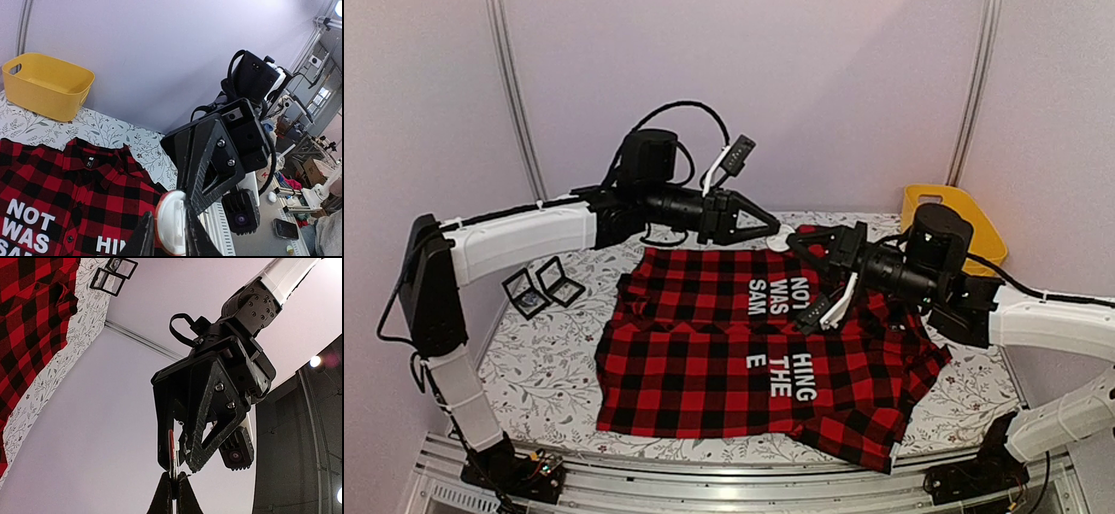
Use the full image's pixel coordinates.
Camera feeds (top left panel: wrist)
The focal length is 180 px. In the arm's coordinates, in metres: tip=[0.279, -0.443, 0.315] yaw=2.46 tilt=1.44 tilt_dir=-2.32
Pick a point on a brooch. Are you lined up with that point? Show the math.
Brooch: at (172, 221)
Going straight down, the gripper lands at: (170, 217)
Gap right in the image ≈ 0.003 m
Gap up in the image ≈ 0.000 m
Image right, in the arm's axes = (cos(yaw), sin(yaw)) = (cos(2.46), sin(2.46)) = (-0.777, 0.630)
Image up, in the arm's axes = (-sin(yaw), cos(yaw)) = (-0.630, -0.777)
Move = gap right · image right + gap up · image up = 0.003 · (-0.777, 0.630) + 0.000 · (-0.630, -0.777) = (-0.002, 0.002) m
Goal = tip + move = (0.279, -0.443) + (-0.002, 0.002) = (0.277, -0.441) m
Distance to move = √((-0.002)² + 0.002²) = 0.003 m
Lined up (within 0.02 m)? 0.003 < 0.02, so yes
